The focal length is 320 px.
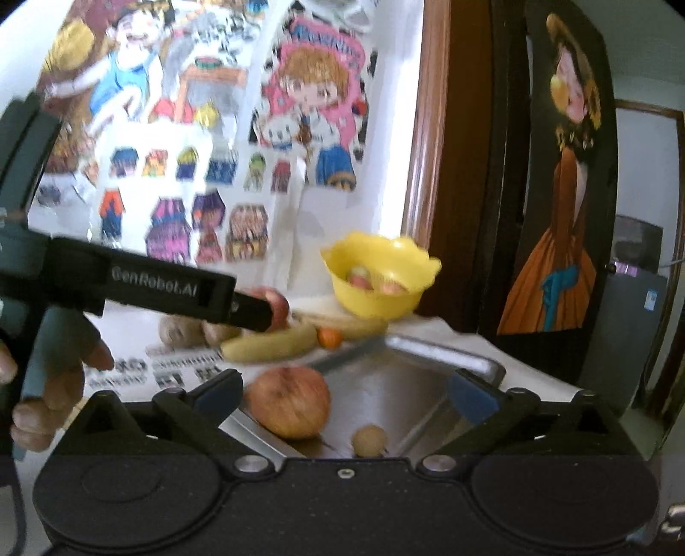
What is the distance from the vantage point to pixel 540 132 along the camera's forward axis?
0.74 metres

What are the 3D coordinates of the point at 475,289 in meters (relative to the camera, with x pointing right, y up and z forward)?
(0.341, 0.016, 0.802)

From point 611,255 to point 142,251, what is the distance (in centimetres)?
195.2

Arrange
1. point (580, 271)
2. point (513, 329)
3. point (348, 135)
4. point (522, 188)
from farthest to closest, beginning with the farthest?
1. point (580, 271)
2. point (513, 329)
3. point (522, 188)
4. point (348, 135)

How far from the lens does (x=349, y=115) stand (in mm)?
598

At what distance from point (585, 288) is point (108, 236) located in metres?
1.46

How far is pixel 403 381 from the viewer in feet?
1.22

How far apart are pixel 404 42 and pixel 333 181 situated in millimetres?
435

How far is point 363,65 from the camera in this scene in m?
0.57

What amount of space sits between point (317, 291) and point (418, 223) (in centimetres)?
25.3

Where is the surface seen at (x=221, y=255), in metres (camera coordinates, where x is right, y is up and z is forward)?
(-0.212, 0.068, 0.513)

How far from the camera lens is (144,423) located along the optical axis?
7.1 cm

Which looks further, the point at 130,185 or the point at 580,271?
the point at 580,271

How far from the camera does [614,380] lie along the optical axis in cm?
125.9

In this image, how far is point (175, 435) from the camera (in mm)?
67

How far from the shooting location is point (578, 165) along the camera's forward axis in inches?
32.72

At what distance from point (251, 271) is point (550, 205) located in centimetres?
87.3

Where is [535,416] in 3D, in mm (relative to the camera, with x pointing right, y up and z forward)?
(52, -33, 72)

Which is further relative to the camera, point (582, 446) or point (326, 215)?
point (326, 215)

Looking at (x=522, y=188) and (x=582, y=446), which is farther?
(x=522, y=188)

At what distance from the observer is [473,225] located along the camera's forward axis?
0.73 meters

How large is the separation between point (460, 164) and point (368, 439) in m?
0.62

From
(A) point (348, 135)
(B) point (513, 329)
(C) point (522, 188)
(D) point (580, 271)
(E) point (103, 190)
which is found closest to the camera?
(E) point (103, 190)
